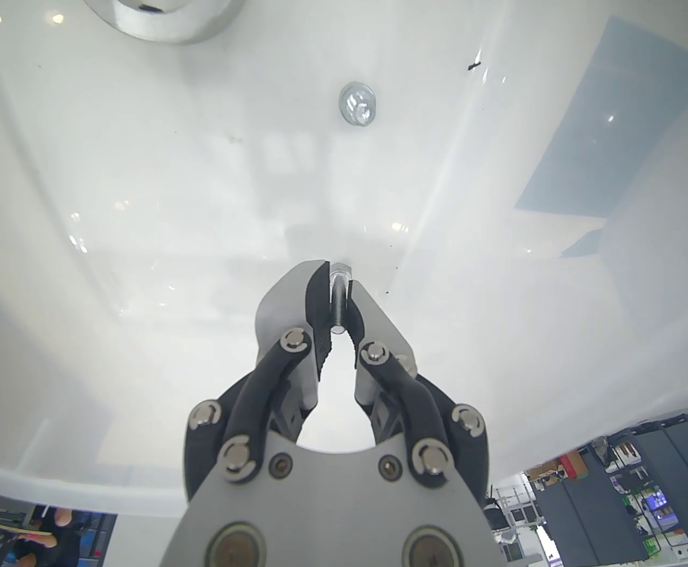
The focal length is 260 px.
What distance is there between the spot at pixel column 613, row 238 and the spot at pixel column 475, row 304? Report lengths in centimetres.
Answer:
9.6
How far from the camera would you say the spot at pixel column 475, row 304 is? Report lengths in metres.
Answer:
0.181
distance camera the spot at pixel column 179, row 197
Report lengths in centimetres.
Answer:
11.1
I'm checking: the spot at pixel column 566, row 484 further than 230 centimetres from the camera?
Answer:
Yep.
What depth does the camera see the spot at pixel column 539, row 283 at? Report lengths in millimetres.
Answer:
176
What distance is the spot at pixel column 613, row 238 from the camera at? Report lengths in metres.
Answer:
0.161
